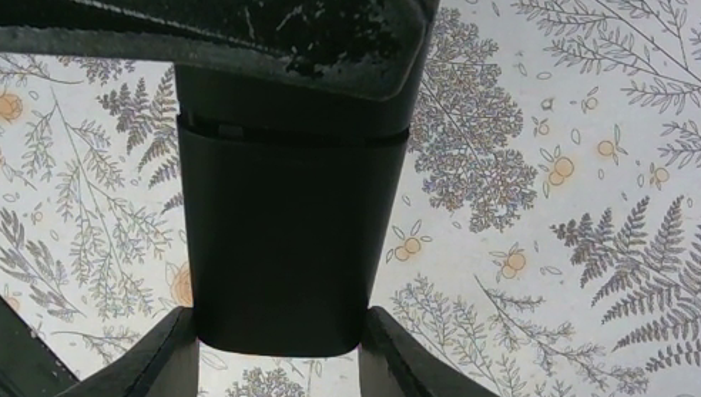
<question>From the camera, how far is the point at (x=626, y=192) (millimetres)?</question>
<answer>367 millimetres</answer>
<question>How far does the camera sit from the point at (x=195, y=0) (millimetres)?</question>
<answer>75 millimetres</answer>
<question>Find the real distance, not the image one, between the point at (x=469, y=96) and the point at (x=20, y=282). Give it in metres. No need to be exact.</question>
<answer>0.31 metres</answer>
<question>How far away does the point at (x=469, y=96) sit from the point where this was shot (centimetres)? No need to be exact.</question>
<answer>37 centimetres</answer>
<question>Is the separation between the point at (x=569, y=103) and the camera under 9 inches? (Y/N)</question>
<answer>N</answer>
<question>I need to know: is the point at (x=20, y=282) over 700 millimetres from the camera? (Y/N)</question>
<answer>N</answer>
